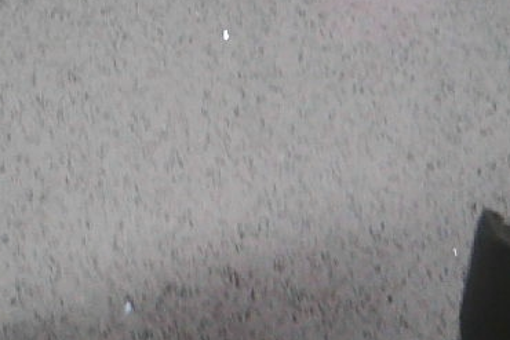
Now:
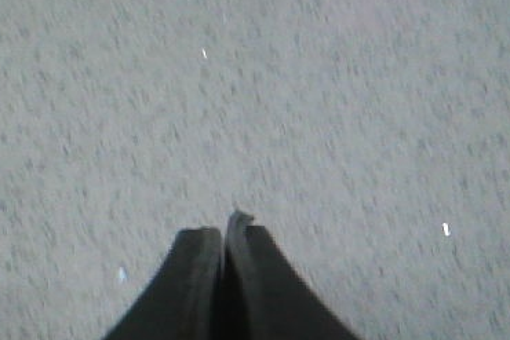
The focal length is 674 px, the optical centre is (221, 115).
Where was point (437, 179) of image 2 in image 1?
[447, 204]
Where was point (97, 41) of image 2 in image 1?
[95, 63]
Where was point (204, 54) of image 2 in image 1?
[206, 75]
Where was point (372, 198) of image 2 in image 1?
[381, 226]
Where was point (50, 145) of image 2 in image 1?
[51, 175]
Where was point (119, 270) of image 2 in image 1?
[125, 303]
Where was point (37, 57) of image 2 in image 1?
[34, 80]
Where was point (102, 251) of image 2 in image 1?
[108, 287]
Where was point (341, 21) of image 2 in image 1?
[344, 36]
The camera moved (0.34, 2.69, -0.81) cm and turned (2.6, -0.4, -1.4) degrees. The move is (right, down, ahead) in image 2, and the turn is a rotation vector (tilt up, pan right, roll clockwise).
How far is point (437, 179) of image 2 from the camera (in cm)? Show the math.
Same point in image 1: (447, 204)
Lens distortion: small
Without the rotation = (447, 204) rotated by (-2.6, 0.4, 1.4) degrees = (451, 241)
Parallax in y = 241 − 179 = 62 px
Pixels from centre = 241 − 115 = 126 px
Depth = (focal length × move down − pixels from centre × move ahead) ÷ parallax = (674 × 2.69 − 126 × (-0.81)) ÷ 62 = (1813.06 − (-102.06)) ÷ 62 = 1915.12 ÷ 62 = 30.9 cm
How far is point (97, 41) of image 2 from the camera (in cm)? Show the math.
Same point in image 1: (95, 63)
Lens distortion: small
Without the rotation = (95, 63) rotated by (-2.6, 0.4, 1.4) degrees = (101, 91)
Parallax in y = 91 − 41 = 50 px
Pixels from centre = 91 − 115 = -24 px
Depth = (focal length × move down − pixels from centre × move ahead) ÷ parallax = (674 × 2.69 − (-24) × (-0.81)) ÷ 50 = (1813.06 − 19.44) ÷ 50 = 1793.62 ÷ 50 = 35.9 cm
